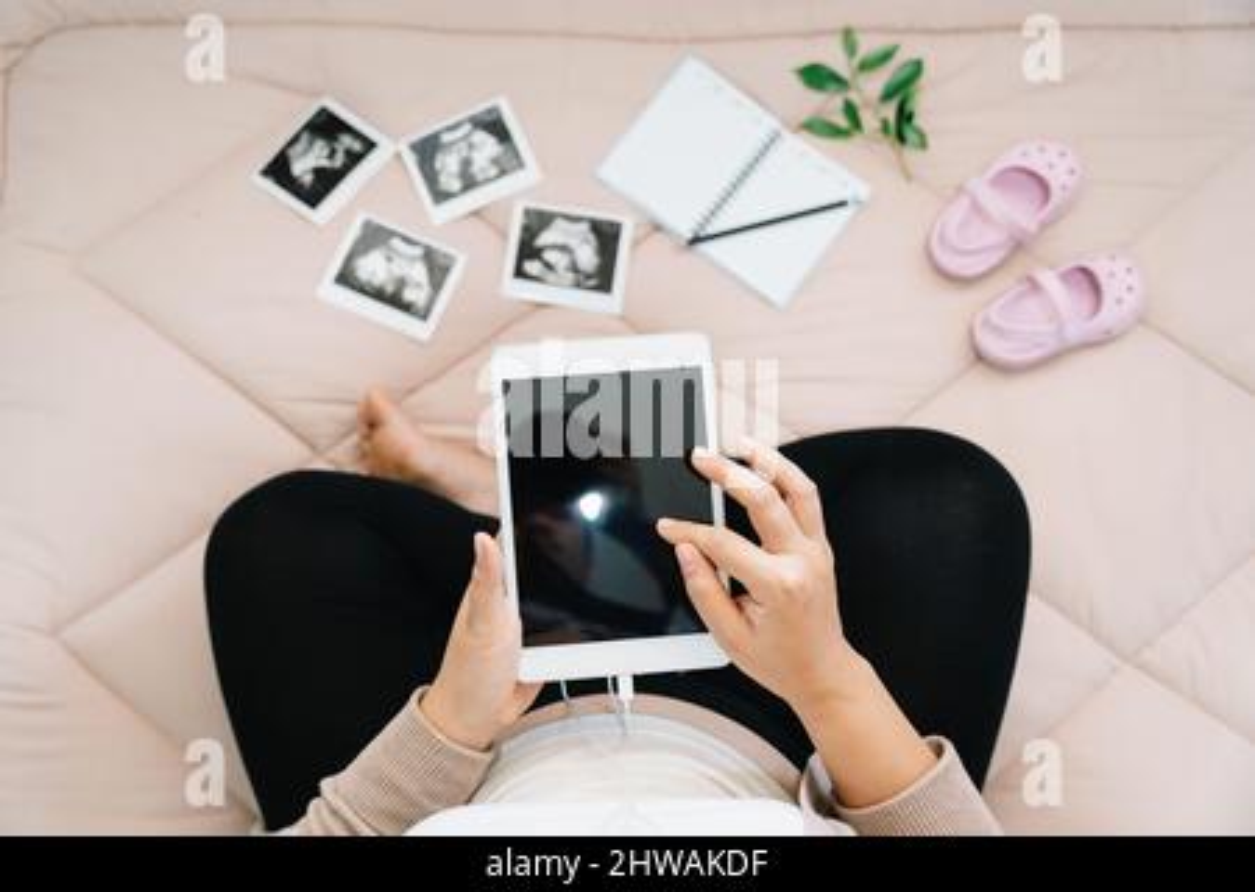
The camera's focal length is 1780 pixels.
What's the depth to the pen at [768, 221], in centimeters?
138.5 cm
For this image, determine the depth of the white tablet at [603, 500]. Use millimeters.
1142 mm
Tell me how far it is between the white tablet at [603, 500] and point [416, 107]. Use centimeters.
43.3 cm
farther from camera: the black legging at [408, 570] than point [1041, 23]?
No
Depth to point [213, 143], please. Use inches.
55.3 in
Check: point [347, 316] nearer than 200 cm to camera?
Yes
